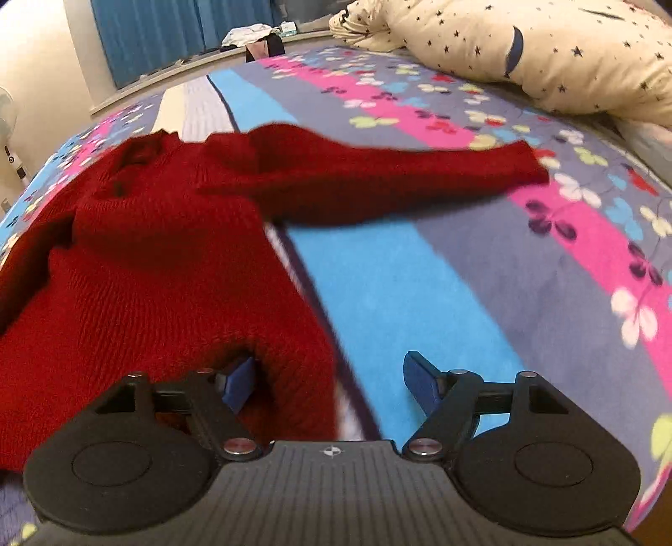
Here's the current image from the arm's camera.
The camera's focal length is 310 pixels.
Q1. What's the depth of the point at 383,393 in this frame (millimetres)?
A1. Close to 165 millimetres.

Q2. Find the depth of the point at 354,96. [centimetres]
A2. That's 55.4 centimetres.

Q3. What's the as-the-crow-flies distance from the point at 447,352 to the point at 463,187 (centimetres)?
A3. approx 16.5 centimetres

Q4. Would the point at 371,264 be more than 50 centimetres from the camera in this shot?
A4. No.

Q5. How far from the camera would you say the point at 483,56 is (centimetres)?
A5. Approximately 50.6 centimetres.

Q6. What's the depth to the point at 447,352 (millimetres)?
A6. 177 millimetres, roughly.

